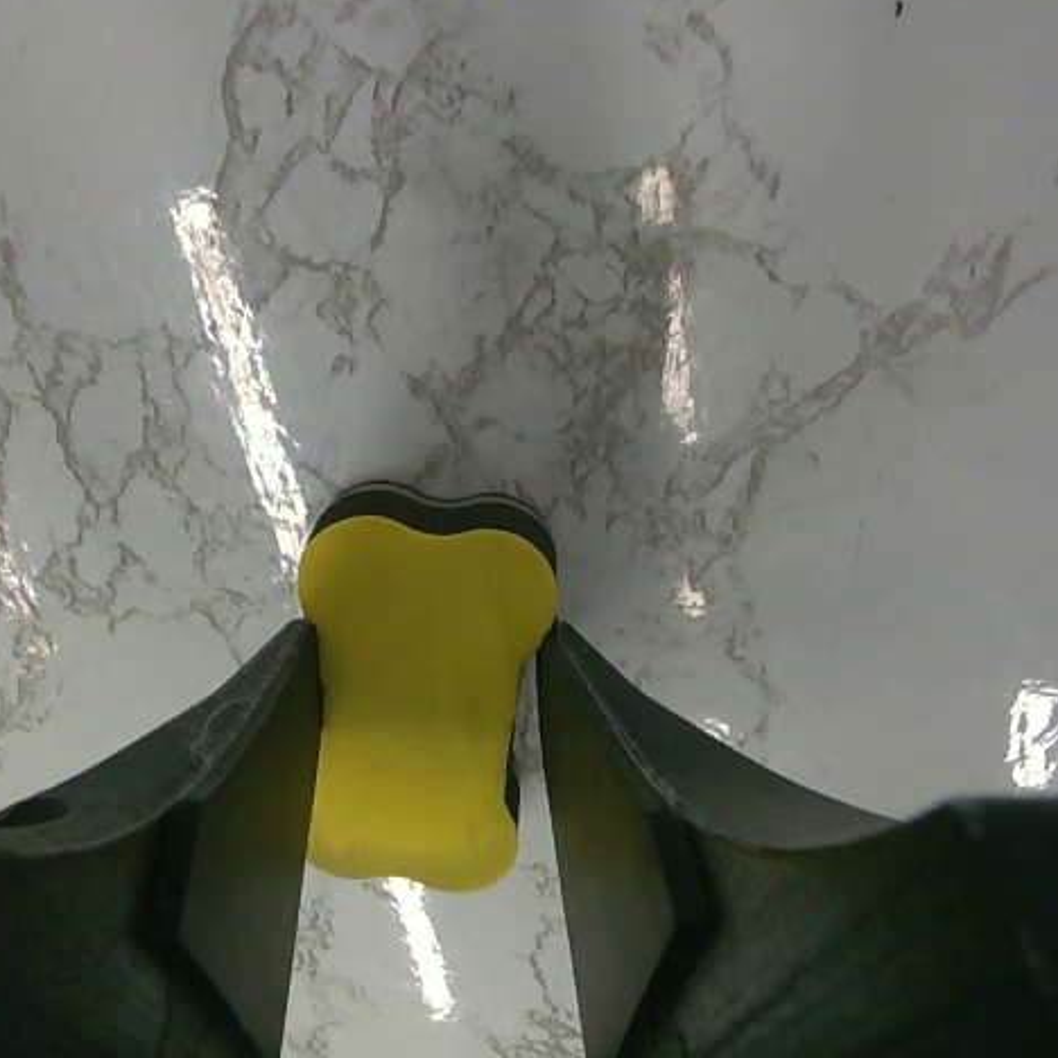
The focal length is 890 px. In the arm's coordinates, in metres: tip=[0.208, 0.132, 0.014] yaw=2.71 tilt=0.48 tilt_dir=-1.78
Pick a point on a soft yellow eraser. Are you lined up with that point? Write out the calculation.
Soft yellow eraser: pixel (419, 731)
Spot straight below the gripper: (427, 640)
Offset right in the image: about 0.000 m
Offset up in the image: about -0.010 m
Image right, in the arm's axes = (cos(yaw), sin(yaw)) = (cos(2.71), sin(2.71)) = (-0.908, 0.418)
Image up, in the arm's axes = (-sin(yaw), cos(yaw)) = (-0.418, -0.908)
Move = offset right * image right + offset up * image up = 0.000 * (-0.908, 0.418) + (-0.010) * (-0.418, -0.908) = (0.004, 0.009) m
Target = tip + move = (0.208, 0.132) + (0.004, 0.009) = (0.212, 0.141) m
Distance to move = sqrt(0.004^2 + 0.009^2) = 0.010 m
Lined up (within 0.02 m)? 0.010 < 0.02, so yes
